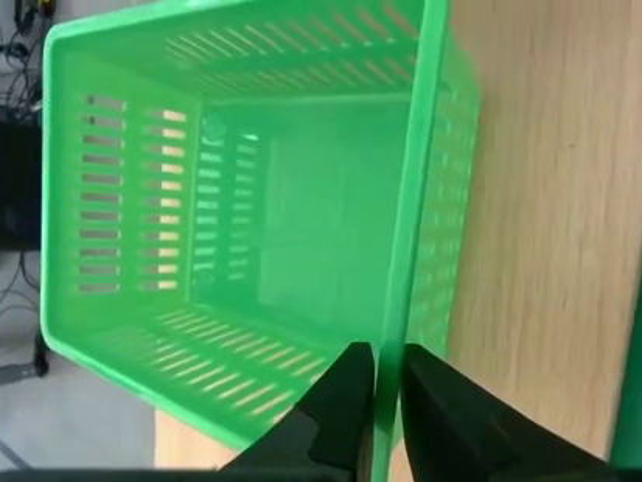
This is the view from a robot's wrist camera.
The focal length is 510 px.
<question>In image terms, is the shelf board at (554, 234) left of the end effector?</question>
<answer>No</answer>
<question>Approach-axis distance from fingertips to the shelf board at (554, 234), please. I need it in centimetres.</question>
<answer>3.4</answer>
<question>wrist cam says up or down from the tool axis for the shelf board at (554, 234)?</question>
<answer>up</answer>
